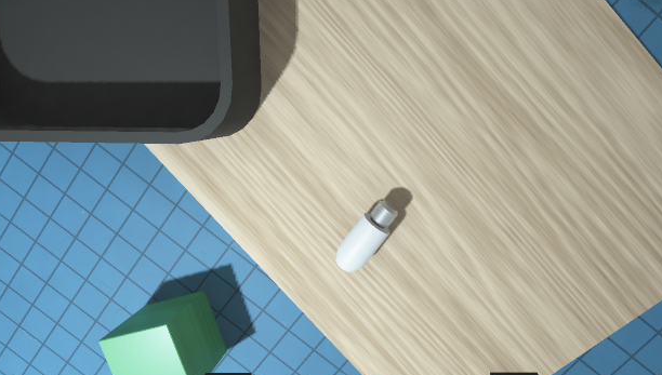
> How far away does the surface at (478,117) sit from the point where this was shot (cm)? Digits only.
24.2
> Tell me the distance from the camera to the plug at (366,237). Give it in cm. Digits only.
24.8
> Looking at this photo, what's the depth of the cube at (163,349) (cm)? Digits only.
25.7
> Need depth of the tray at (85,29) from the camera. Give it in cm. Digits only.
27.3
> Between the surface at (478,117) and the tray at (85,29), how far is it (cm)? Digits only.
24.8
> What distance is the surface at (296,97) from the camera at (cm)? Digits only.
26.0
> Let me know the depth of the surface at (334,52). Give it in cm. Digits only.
25.1
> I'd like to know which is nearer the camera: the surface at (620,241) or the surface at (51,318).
surface at (620,241)
